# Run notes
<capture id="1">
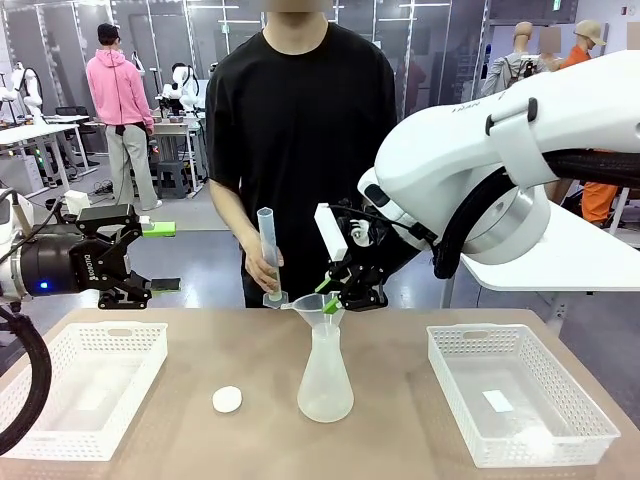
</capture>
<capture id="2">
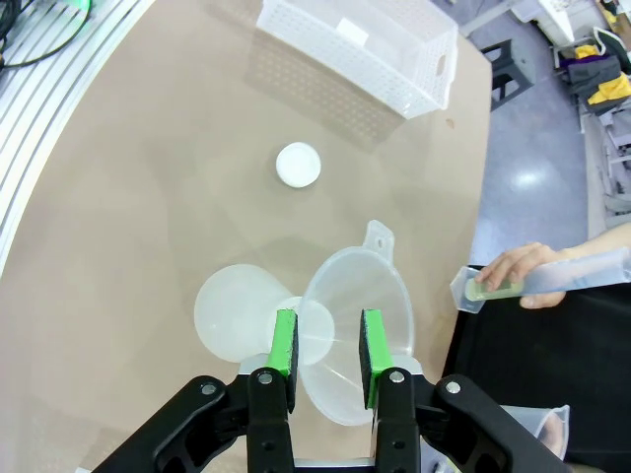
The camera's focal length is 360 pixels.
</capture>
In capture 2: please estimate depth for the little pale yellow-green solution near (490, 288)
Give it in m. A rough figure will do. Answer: approx. 0.40 m
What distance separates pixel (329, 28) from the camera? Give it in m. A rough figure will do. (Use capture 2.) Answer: approx. 0.38 m
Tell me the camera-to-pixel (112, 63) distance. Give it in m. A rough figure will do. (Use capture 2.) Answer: approx. 0.33 m
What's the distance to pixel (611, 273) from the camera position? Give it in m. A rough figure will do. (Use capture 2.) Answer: approx. 0.27 m
